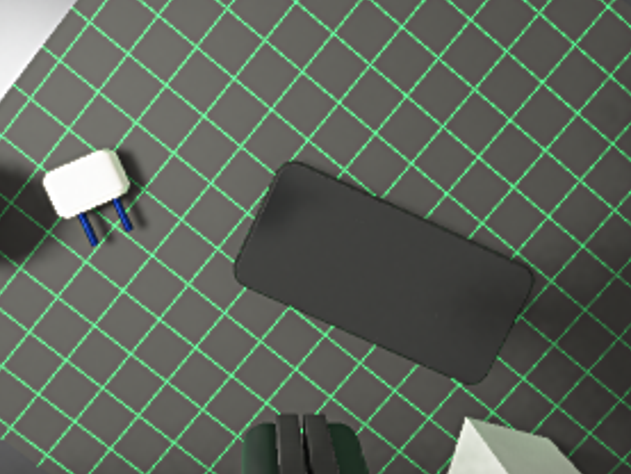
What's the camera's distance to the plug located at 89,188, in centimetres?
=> 29.7 centimetres
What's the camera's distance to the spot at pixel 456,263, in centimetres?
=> 33.9 centimetres
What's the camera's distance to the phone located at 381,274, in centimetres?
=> 33.6 centimetres
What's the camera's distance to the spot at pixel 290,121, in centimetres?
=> 32.4 centimetres
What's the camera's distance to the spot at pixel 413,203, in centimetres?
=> 33.9 centimetres
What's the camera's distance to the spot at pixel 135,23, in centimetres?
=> 30.7 centimetres
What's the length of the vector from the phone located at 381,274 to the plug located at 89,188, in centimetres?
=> 15.4 centimetres
